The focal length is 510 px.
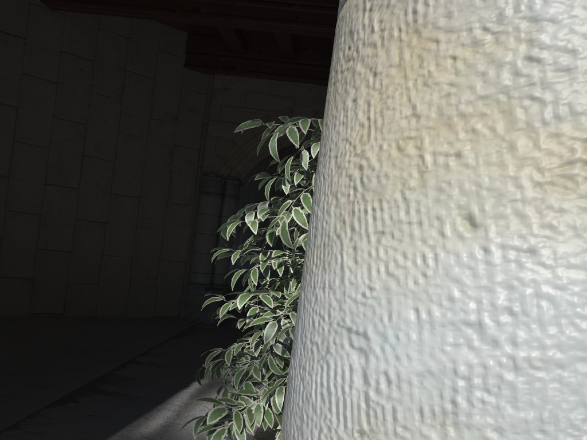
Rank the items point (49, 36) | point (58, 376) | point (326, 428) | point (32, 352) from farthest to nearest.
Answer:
point (49, 36)
point (32, 352)
point (58, 376)
point (326, 428)

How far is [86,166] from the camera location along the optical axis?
5.37 meters

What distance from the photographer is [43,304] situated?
17.3 feet

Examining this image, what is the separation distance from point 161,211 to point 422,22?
5.92 m

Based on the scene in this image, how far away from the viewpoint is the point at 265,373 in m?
1.37

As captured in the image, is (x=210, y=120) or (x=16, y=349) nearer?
(x=16, y=349)

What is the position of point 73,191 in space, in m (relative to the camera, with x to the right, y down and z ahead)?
(-2.31, -0.55, 5.32)

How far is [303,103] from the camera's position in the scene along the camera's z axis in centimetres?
588

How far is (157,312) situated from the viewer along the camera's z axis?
5.99 m

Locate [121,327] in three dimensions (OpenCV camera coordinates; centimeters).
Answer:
(-178, 86, 523)

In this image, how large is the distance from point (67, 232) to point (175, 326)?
1.52 metres

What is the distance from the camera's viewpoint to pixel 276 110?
5909 millimetres

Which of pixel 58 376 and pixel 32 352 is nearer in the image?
pixel 58 376

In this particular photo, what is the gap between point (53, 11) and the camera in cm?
505

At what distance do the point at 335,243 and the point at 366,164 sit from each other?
0.13 ft

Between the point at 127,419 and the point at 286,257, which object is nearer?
the point at 286,257

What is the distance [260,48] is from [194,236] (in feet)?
7.61

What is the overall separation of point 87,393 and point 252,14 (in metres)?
3.25

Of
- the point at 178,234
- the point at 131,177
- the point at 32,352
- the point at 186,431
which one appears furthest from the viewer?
the point at 178,234

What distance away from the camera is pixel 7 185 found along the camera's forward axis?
16.3ft

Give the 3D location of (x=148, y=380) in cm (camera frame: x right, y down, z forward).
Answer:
(-105, 99, 370)

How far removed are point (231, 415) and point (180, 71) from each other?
5311 mm

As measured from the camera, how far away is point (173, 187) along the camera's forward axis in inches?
235
